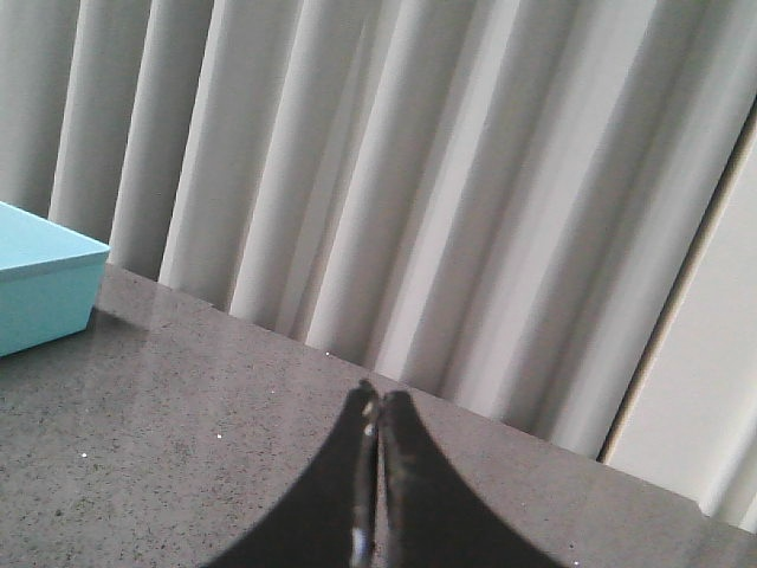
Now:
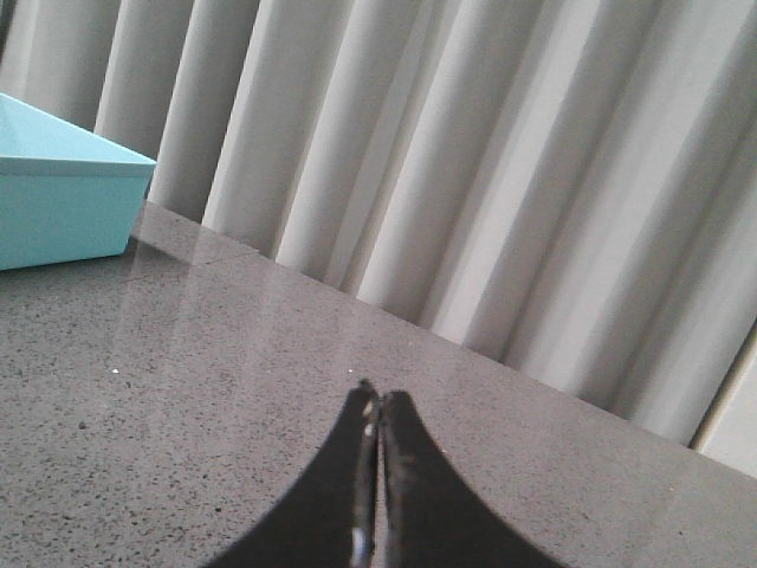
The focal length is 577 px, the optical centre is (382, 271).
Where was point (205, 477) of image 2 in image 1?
[162, 547]
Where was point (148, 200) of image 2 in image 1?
[108, 262]
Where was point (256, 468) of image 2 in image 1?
[206, 533]
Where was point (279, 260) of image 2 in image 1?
[232, 313]
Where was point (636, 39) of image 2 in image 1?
[530, 111]
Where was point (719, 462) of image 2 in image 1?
[622, 471]
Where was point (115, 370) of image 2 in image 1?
[83, 454]
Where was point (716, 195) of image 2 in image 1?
[606, 242]
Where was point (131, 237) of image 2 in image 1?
[93, 308]
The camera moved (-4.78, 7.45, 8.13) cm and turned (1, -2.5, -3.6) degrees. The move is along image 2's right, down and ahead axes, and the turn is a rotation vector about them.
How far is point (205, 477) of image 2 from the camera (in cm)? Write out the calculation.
In image 1: (162, 547)
Lens distortion: small
With the camera's turn undone = (162, 547) rotated by (-1, 2.5, 3.6) degrees = (172, 541)
Parallax in y = 541 - 477 = 64 px
Pixels from centre = 541 - 271 = 270 px
Depth = (focal length × move down - pixels from centre × move ahead) / parallax = (577 × 7.45 - 270 × 8.13) / 64 = (4298.65 - 2195.1) / 64 = 2103.55 / 64 = 32.9 cm
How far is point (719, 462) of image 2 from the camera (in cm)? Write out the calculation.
In image 1: (622, 471)
Lens distortion: small
With the camera's turn undone = (622, 471) rotated by (-1, 2.5, 3.6) degrees = (640, 502)
Parallax in x = 640 - 719 = -79 px
Pixels from centre = 640 - 382 = 258 px
Depth = (focal length × move right - pixels from centre × move ahead) / parallax = (577 × (-4.78) - 258 × 8.13) / (-79) = (-2758.06 - 2097.54) / (-79) = -4855.6 / (-79) = 61.5 cm
